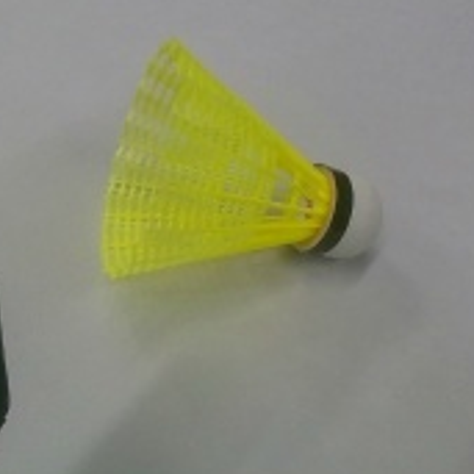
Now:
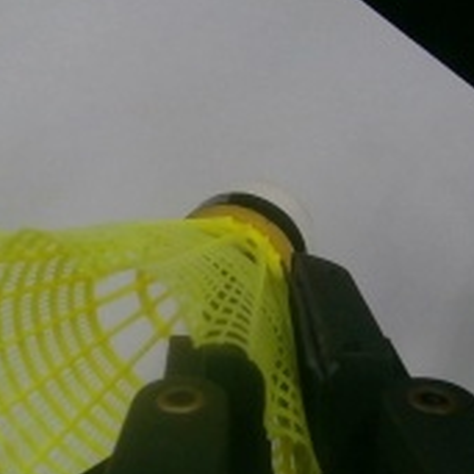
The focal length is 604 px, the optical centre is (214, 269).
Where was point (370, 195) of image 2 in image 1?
out of view
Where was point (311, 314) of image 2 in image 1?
on the gripper
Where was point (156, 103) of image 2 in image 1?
hidden
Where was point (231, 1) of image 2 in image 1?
[377, 22]
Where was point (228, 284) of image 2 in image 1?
moved
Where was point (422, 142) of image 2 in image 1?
out of view
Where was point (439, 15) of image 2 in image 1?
out of view
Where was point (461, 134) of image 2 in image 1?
out of view
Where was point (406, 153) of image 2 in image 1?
out of view
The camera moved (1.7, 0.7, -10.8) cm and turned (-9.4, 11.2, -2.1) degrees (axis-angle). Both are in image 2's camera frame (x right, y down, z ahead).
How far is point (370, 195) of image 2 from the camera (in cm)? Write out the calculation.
In image 1: out of view, so can't triangulate
Estimated depth ≈ 34.6 cm
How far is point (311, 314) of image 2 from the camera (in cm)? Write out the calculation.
In image 1: it moves with the camera, so can't triangulate
Estimated depth ≈ 9.0 cm
